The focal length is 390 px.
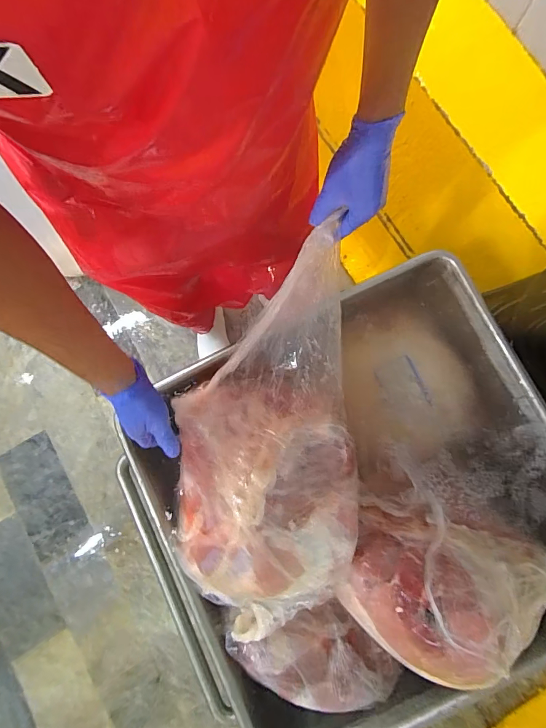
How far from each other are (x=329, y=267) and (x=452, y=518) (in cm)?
44.9

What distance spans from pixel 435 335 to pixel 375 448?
258 millimetres

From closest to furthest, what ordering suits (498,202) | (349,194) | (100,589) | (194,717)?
(349,194)
(498,202)
(194,717)
(100,589)

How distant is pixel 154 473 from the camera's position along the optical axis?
2.165 feet

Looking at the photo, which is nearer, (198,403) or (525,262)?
(198,403)

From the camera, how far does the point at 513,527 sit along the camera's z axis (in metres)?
0.629

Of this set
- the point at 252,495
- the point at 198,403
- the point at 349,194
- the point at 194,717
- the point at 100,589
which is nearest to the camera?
the point at 349,194

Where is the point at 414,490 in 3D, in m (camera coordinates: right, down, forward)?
(0.240, 0.214, 0.654)

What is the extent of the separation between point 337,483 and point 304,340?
0.215m

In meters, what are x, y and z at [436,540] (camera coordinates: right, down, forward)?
(0.253, 0.273, 0.599)

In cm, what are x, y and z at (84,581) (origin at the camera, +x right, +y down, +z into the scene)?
(-59.8, 68.9, 122.6)

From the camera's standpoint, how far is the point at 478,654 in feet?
1.539

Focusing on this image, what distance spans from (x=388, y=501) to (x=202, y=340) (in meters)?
0.832

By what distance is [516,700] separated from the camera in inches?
43.16

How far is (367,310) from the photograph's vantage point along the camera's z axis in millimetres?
701

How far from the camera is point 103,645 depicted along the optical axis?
115.7cm

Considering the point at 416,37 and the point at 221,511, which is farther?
the point at 221,511

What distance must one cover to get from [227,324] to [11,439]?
2.723ft

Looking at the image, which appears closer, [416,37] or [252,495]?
[416,37]

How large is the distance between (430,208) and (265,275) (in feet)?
1.424

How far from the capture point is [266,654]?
1.920 ft

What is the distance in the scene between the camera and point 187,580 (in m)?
0.608

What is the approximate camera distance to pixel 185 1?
0.174 meters
